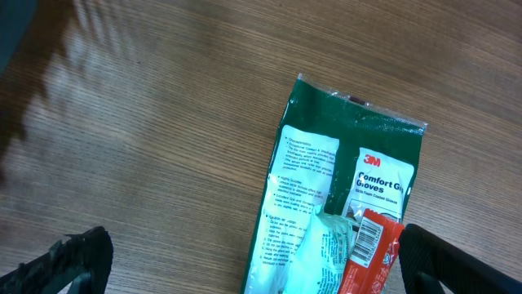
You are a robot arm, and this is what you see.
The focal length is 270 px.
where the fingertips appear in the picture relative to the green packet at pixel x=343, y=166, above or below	below
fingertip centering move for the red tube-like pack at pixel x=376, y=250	right by 8.3 cm, down by 7.6 cm
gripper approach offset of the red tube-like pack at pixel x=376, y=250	6.6 cm
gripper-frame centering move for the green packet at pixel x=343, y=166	right by 7.2 cm, down by 4.4 cm
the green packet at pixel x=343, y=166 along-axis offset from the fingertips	12.9 cm
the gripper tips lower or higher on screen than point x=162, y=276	higher
